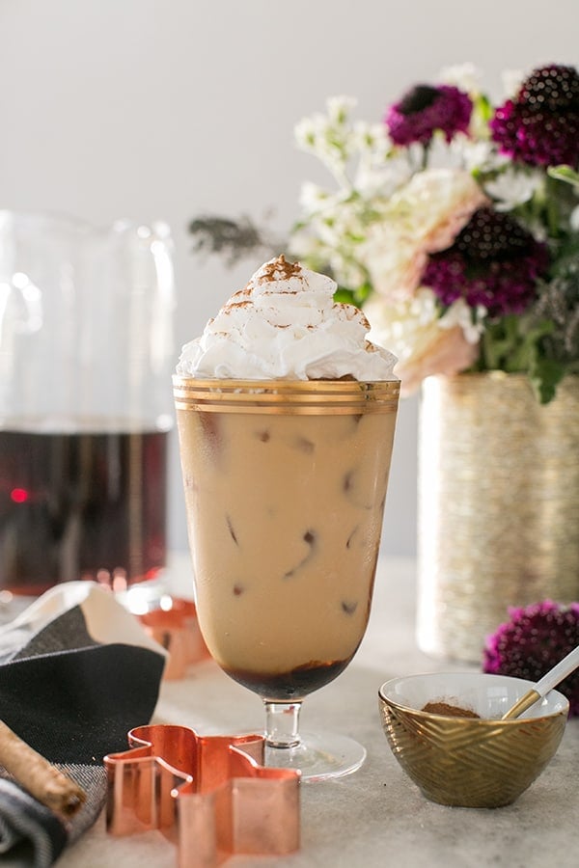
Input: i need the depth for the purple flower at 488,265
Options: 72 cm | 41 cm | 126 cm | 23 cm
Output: 72 cm
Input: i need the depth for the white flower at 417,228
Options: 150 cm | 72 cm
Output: 72 cm
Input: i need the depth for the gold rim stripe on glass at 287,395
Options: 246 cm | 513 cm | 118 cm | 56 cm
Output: 56 cm
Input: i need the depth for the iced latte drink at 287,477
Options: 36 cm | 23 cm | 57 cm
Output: 57 cm
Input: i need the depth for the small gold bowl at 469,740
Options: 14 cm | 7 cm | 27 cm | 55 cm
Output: 55 cm
